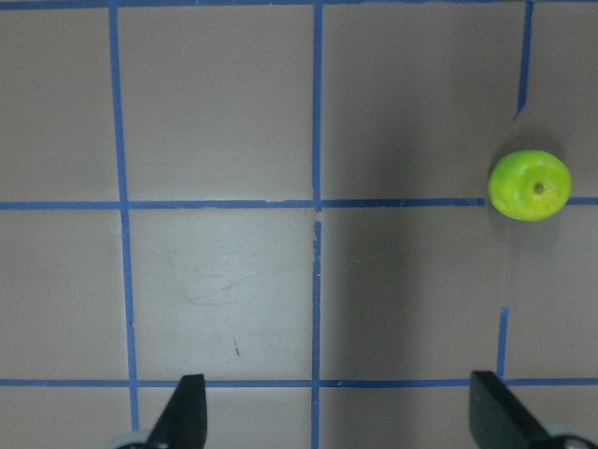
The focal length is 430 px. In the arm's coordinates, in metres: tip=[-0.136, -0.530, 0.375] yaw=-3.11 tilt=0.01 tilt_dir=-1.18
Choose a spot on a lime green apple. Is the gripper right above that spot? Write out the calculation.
Lime green apple: pixel (530, 181)
Going straight down, the gripper lands at: (314, 240)
Offset right in the image ≈ 0.230 m
Offset up in the image ≈ 0.067 m
Image right, in the arm's axes = (cos(yaw), sin(yaw)) = (cos(-3.11), sin(-3.11)) = (-1.000, -0.032)
Image up, in the arm's axes = (-sin(yaw), cos(yaw)) = (0.032, -1.000)
Move = offset right * image right + offset up * image up = 0.230 * (-1.000, -0.032) + 0.067 * (0.032, -1.000) = (-0.228, -0.074) m
Target = tip + move = (-0.136, -0.530) + (-0.228, -0.074) = (-0.364, -0.604) m
Length of the move = sqrt((-0.228)^2 + (-0.074)^2) = 0.240 m
Lined up (within 0.02 m)? 0.240 >= 0.02, so no
